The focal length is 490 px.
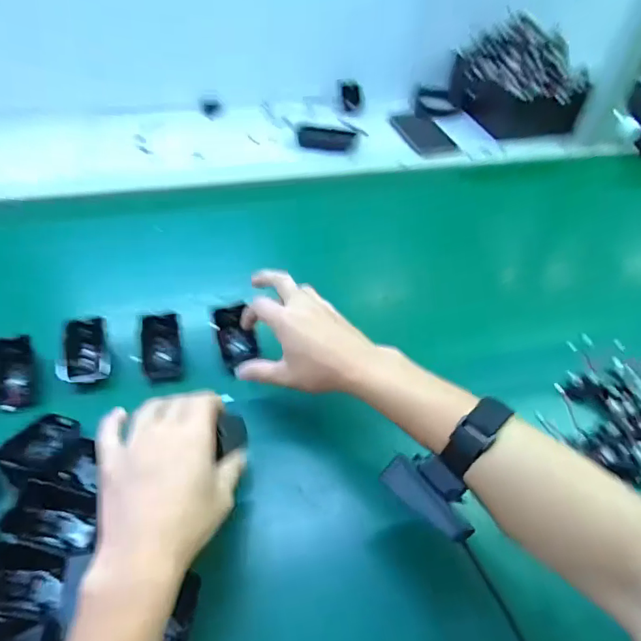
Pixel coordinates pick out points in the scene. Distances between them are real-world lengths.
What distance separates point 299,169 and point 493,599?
2.357ft

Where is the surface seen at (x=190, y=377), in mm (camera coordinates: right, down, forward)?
(-139, 61, 525)

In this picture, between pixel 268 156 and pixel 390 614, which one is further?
pixel 268 156

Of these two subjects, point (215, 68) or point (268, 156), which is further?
point (215, 68)

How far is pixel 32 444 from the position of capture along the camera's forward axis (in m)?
0.440

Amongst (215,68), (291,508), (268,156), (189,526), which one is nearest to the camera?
(189,526)

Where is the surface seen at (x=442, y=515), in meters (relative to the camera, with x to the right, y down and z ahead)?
(0.085, 0.135, 0.340)

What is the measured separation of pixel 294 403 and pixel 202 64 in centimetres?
80.1

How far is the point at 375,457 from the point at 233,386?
0.538 ft

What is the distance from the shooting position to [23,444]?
0.434 meters

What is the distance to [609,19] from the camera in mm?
861

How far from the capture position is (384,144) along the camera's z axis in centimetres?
91.7

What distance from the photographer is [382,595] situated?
430 millimetres

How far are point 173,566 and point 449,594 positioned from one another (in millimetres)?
245

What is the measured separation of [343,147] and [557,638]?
2.512 ft

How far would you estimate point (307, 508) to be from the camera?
470 millimetres

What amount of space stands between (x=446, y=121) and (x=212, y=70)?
0.480 m

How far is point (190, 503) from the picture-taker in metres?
0.309

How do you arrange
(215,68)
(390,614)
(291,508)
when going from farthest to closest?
(215,68), (291,508), (390,614)

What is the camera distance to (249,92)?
96.3cm

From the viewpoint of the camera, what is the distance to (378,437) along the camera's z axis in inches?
18.70

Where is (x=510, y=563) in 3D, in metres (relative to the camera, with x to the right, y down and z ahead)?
(0.151, 0.194, 0.389)

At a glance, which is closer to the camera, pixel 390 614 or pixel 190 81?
pixel 390 614
